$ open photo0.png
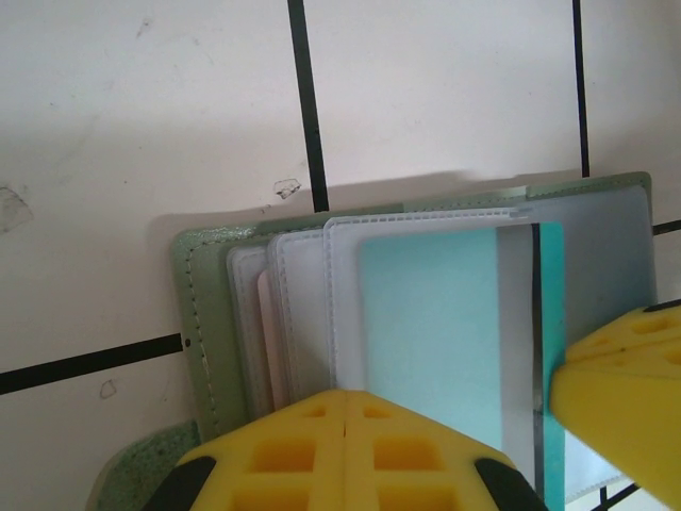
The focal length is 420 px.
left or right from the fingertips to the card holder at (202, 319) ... Left.
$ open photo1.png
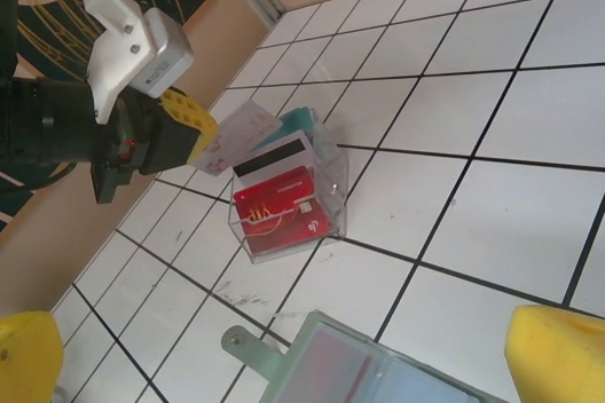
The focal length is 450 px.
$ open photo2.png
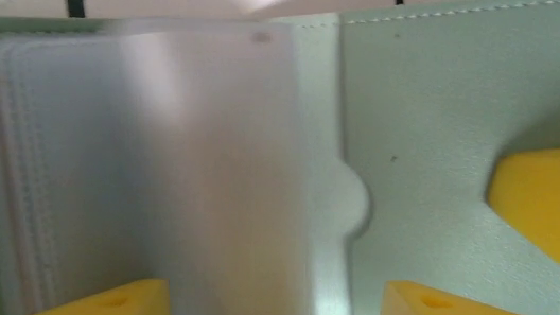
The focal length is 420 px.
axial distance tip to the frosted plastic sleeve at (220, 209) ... 6 millimetres.
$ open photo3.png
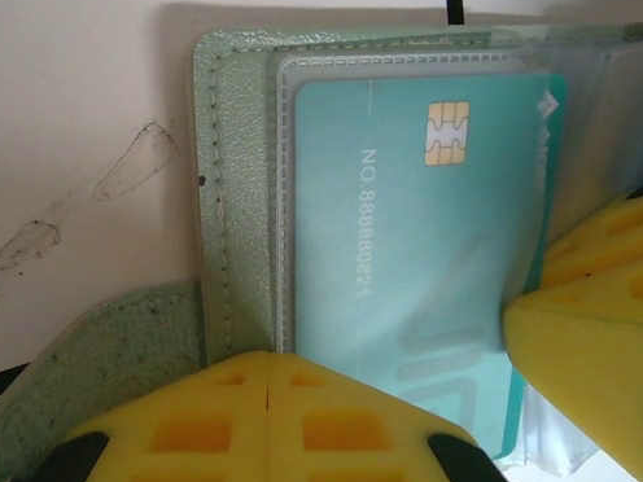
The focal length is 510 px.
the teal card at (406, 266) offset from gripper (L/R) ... Right: 25 millimetres.
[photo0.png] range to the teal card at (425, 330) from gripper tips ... 26 millimetres.
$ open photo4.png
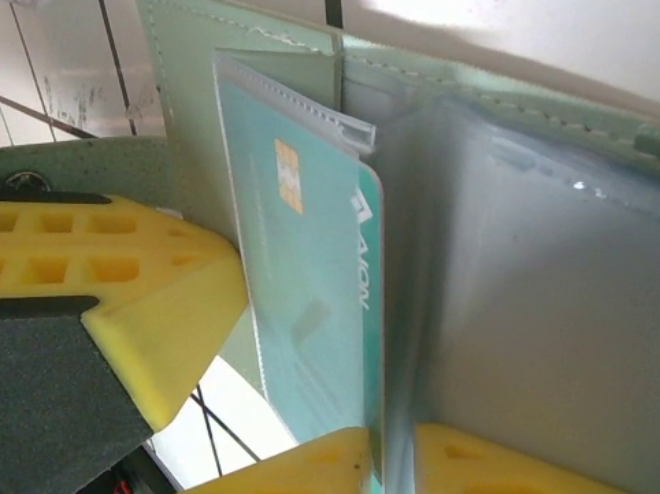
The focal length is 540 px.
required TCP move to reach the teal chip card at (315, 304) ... Left: 14 millimetres, then up: 21 millimetres, then forward: 15 millimetres.
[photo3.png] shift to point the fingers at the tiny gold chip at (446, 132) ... Right: 31 millimetres, then up: 42 millimetres.
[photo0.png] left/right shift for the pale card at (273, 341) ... Left: 16 millimetres.
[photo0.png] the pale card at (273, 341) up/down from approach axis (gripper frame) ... Up: 16 millimetres.
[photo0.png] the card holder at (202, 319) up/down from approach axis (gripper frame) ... Up: 22 millimetres.
